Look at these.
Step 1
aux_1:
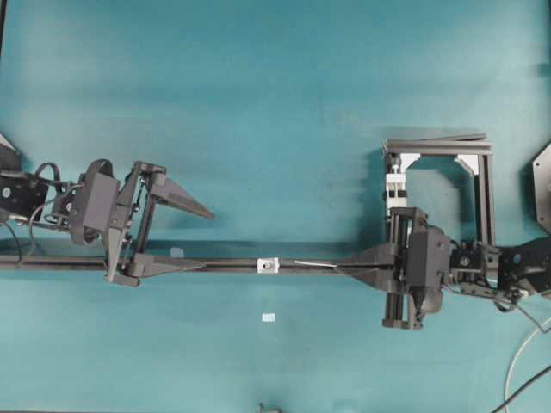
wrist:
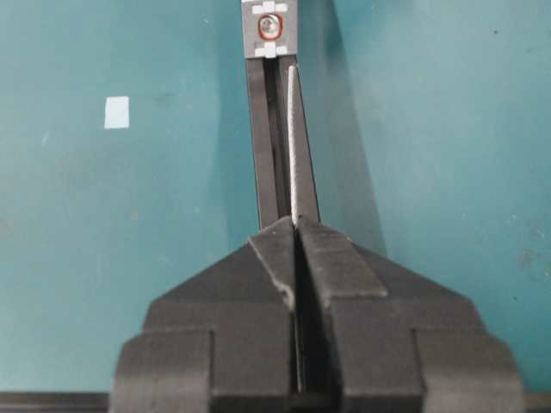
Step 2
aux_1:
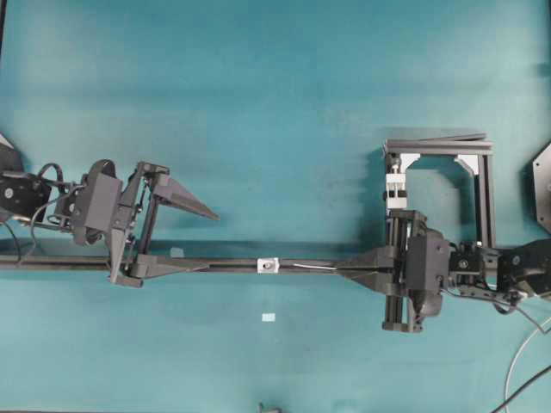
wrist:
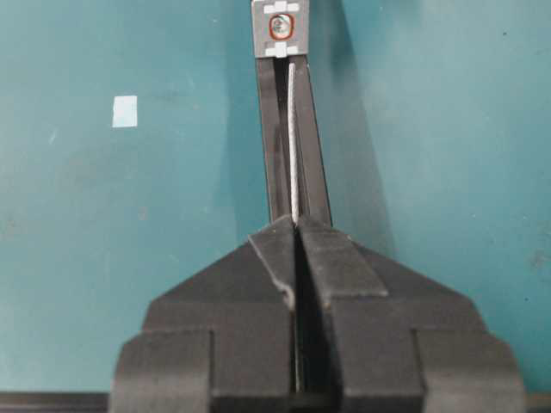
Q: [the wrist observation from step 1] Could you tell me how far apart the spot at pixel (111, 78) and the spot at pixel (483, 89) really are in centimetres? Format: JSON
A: {"result_cm": 17}
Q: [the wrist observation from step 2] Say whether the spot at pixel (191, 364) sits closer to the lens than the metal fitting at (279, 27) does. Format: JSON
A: {"result": true}
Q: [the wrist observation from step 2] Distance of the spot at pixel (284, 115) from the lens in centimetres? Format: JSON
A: {"result_cm": 20}
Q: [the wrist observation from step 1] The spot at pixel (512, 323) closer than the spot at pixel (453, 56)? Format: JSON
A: {"result": true}
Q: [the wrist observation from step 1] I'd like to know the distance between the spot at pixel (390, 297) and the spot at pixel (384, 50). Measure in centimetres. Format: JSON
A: {"result_cm": 20}
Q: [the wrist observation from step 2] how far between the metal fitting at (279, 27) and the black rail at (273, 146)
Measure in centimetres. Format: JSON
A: {"result_cm": 4}
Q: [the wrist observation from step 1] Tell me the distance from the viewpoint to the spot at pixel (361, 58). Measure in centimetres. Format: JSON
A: {"result_cm": 26}
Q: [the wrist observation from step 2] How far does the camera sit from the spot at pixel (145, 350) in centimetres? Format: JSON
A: {"result_cm": 7}
